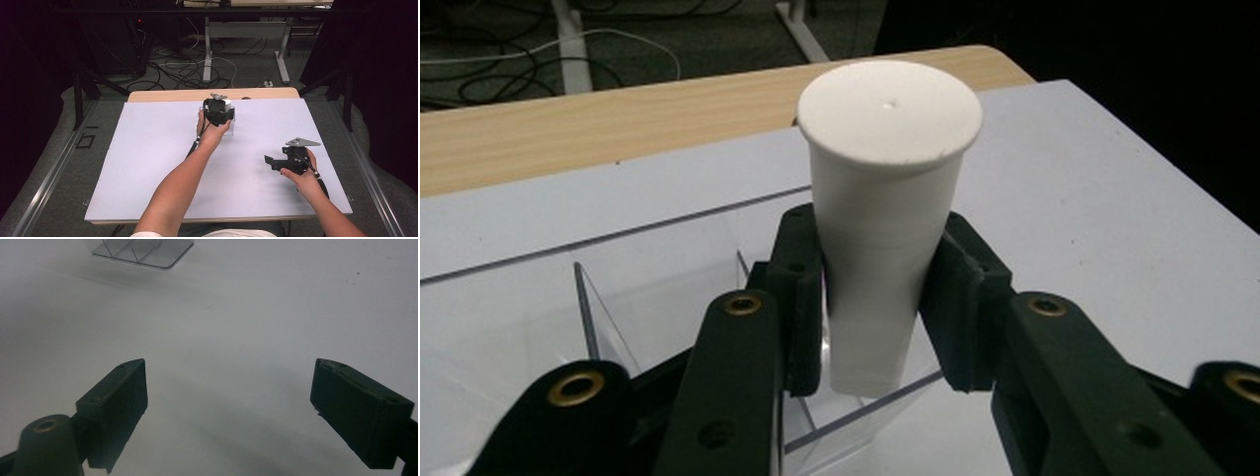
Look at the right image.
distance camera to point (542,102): 29.9 cm.
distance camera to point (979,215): 27.4 cm.
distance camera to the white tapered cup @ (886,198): 7.4 cm.
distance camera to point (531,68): 118.3 cm.
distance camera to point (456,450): 15.1 cm.
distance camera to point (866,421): 11.5 cm.
